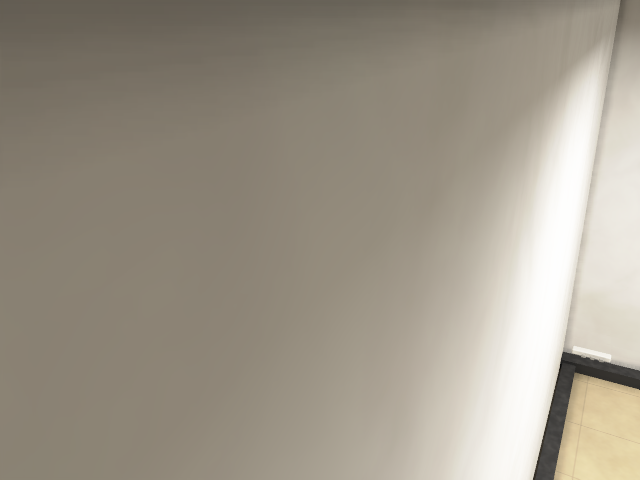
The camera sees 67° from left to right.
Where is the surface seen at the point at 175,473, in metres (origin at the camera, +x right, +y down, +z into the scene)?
(-0.058, 0.093, 0.192)

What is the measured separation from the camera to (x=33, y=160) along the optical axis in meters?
0.126

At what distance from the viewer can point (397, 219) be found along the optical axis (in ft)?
1.156

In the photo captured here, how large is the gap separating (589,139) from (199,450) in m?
2.526

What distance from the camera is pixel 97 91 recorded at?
0.139m

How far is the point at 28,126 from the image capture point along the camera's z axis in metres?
0.124

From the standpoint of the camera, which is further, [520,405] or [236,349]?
[520,405]

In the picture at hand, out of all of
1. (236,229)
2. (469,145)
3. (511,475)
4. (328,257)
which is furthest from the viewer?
(511,475)

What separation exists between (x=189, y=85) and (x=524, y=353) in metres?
1.308

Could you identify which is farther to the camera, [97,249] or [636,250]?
[636,250]

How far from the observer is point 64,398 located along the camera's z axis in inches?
5.71

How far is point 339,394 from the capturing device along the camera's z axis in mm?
314

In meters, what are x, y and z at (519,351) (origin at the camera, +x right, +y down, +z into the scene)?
(0.486, 0.272, 1.170)

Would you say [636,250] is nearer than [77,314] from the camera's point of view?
No

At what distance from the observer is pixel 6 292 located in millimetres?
126

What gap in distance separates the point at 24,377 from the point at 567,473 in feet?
11.152

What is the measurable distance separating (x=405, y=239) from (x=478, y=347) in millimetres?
403

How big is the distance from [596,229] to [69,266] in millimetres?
3669

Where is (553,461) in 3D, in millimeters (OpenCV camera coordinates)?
(1390, 1318, 2856)

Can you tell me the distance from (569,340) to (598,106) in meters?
1.920

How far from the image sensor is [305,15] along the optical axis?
218 mm

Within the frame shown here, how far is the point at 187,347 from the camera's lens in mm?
187

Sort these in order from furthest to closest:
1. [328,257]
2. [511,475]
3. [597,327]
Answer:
[597,327], [511,475], [328,257]
